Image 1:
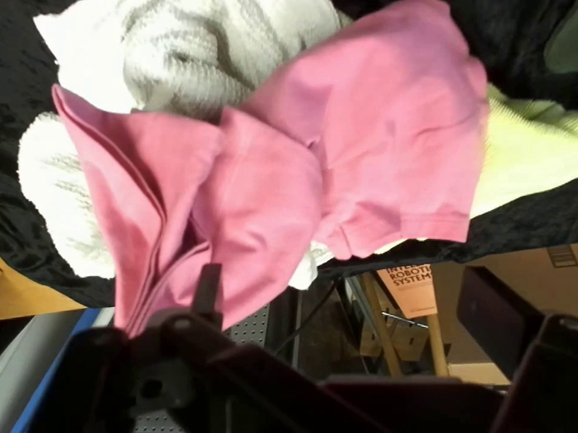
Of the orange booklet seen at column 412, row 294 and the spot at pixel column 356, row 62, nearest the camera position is the spot at pixel column 356, row 62.
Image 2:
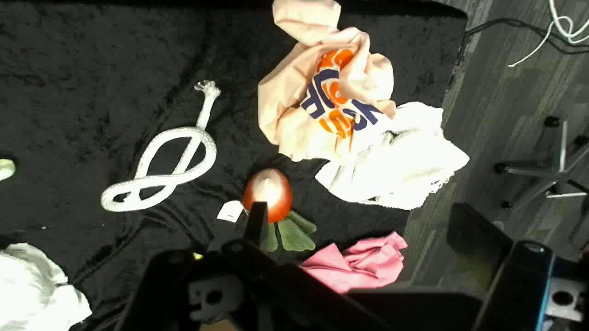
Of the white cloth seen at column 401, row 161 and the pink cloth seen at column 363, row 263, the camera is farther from the pink cloth.
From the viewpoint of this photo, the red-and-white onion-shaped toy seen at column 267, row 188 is 48.6 centimeters away.
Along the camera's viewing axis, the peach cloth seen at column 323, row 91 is 41.8 centimeters out.
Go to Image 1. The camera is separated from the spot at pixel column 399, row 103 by 25.4 centimeters.
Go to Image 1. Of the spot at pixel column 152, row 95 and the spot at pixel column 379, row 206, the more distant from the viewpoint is the spot at pixel column 379, row 206.
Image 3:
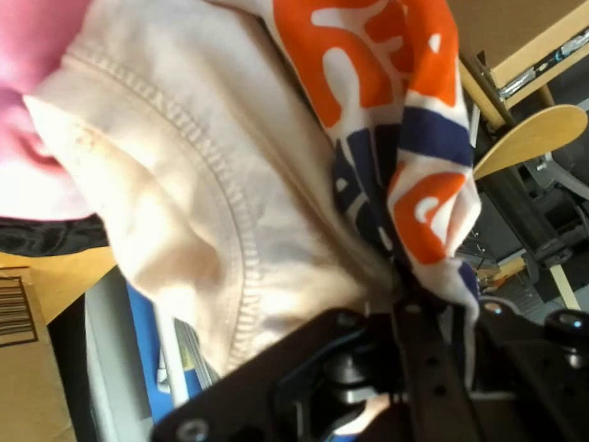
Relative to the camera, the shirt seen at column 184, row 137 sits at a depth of 15.3 centimeters.
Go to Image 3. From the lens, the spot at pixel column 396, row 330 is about 11.5 centimeters away.
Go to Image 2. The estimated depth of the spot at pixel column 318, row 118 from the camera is 42.9 centimeters.
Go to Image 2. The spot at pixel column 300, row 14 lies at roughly 40.8 centimeters from the camera.
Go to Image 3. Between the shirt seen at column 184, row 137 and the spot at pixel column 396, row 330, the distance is 8.9 centimeters.
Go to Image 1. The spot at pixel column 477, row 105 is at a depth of 26.7 centimeters.
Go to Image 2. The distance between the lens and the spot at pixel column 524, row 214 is 209.4 centimeters.
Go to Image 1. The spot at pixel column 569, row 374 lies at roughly 9.3 centimeters from the camera.
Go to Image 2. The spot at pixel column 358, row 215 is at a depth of 65.6 centimeters.
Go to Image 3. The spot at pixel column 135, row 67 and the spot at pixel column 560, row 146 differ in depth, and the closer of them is the spot at pixel column 135, row 67.
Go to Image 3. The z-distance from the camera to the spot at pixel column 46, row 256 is 52.5 centimeters.
